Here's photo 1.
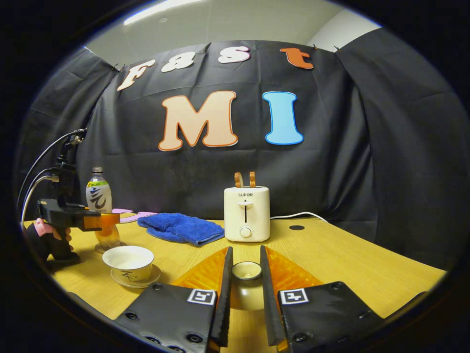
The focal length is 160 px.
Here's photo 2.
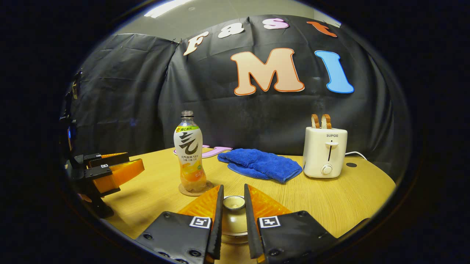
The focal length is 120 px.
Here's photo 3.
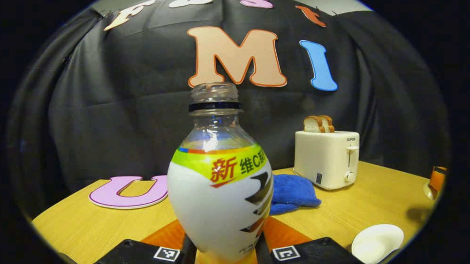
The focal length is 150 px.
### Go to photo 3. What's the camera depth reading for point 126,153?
46.7 centimetres

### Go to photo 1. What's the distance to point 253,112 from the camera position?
69.1 centimetres

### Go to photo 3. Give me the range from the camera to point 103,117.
42.0 centimetres

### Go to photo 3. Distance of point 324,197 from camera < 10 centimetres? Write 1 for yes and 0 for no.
0

